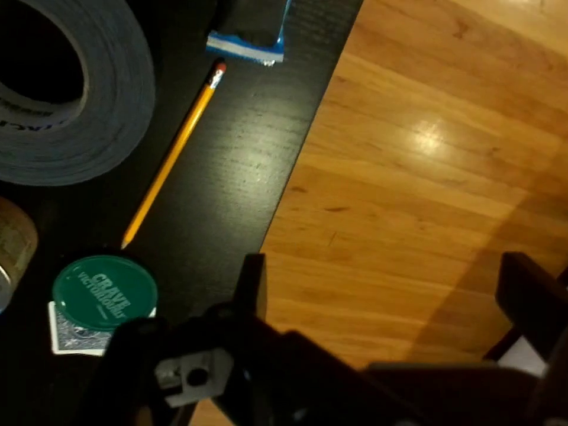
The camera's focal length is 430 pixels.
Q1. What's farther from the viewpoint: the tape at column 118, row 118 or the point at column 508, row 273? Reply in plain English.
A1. Comparing how far the tape at column 118, row 118 and the point at column 508, row 273 are from the camera, the farther is the tape at column 118, row 118.

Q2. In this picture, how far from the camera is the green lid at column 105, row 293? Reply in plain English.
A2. The green lid at column 105, row 293 appears at a camera distance of 397 millimetres.

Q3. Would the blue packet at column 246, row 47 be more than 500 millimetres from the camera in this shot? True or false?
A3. false

